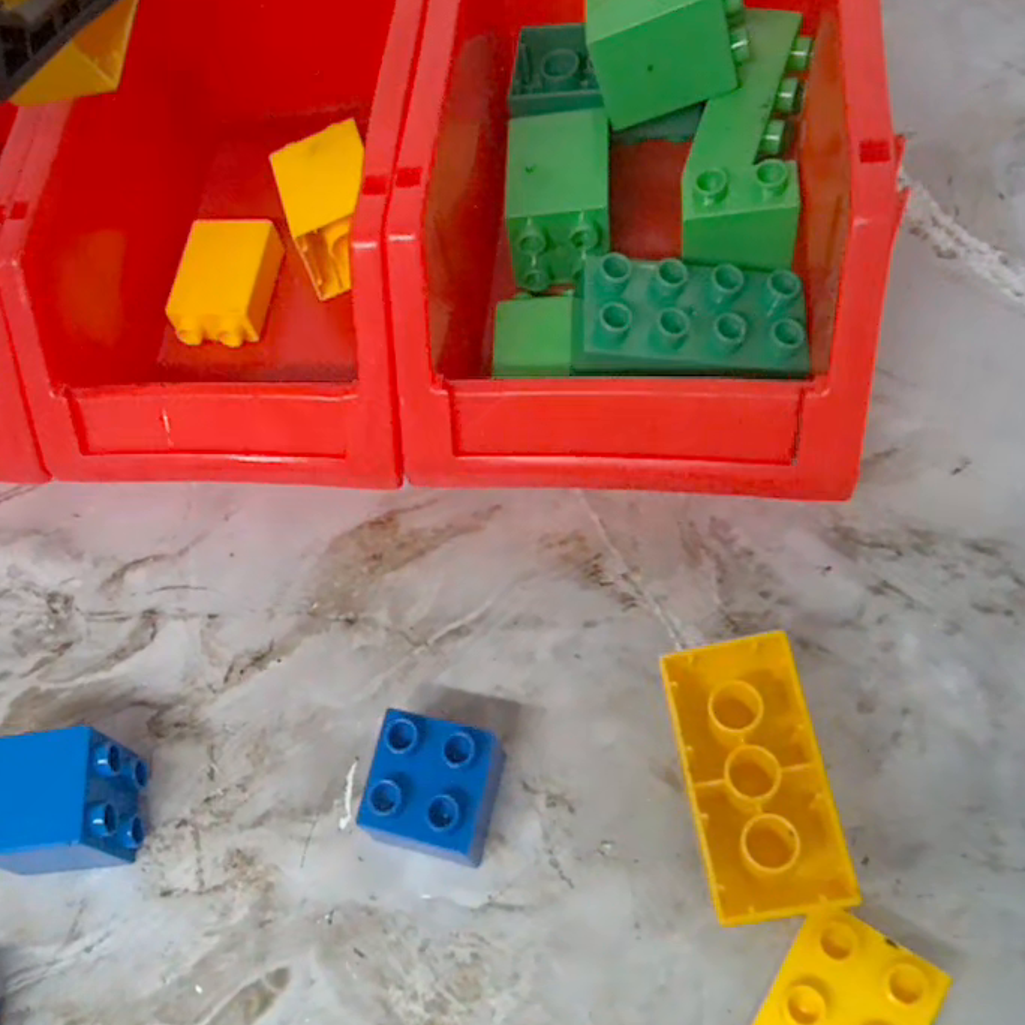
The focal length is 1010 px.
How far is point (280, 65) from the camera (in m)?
0.379
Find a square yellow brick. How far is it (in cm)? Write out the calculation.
Location: (233, 256)
Edges: (209, 339), (240, 220)
Apparent span = √((240 - 209)² + (339 - 220)²) = 123 px
Real span ≈ 4.3 cm
Distance = focal length × real span / apparent span = 1010 × 4.3 / 123 = 35.3 cm
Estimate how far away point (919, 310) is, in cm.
30.1
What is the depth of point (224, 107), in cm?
39.9
